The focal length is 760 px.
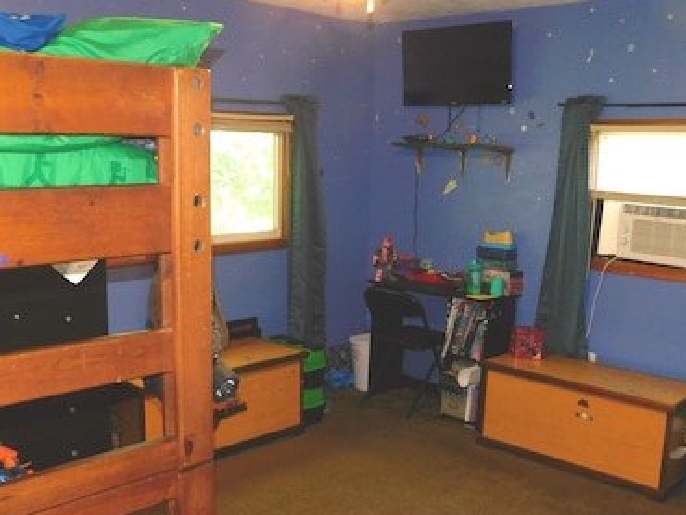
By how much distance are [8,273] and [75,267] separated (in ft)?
3.42

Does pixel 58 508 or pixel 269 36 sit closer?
pixel 58 508

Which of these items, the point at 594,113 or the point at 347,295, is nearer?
the point at 594,113

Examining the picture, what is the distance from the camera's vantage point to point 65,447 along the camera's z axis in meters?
3.41

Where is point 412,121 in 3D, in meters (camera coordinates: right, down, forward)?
(0.48, -0.93, 5.26)

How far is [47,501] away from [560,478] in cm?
308

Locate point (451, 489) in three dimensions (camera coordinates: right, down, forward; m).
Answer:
(0.55, 1.18, 3.85)

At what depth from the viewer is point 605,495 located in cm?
383

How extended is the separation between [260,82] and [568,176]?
6.28 ft

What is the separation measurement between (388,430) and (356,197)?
1.71m

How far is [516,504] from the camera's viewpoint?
3.71 metres

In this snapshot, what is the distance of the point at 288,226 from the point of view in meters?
4.94

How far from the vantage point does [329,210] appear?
5.27 meters

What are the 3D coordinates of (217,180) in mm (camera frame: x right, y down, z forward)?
(-756, -463, 4618)

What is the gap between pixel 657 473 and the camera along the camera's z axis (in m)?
3.77

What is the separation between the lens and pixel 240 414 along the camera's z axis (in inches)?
166

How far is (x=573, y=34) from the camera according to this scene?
4434 mm

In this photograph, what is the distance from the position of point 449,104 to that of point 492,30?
549 mm

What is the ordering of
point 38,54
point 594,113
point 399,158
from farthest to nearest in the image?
point 399,158 → point 594,113 → point 38,54

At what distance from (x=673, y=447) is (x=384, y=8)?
2952mm

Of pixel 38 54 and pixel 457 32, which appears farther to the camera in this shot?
pixel 457 32

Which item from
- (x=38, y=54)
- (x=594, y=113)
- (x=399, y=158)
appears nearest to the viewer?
(x=38, y=54)

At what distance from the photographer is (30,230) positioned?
144cm
